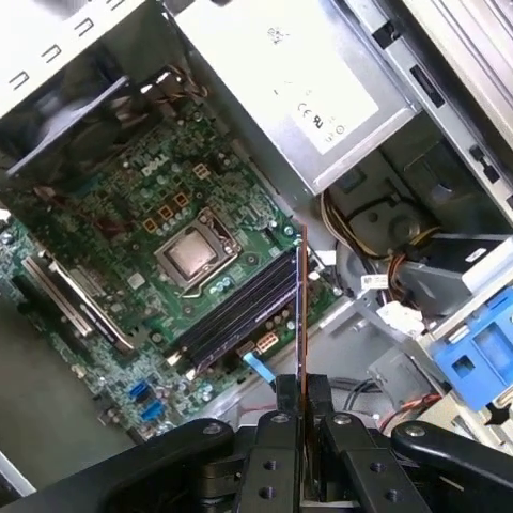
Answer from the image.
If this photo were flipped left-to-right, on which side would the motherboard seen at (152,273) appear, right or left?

right

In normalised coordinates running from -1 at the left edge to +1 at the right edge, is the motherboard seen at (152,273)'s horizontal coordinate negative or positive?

negative

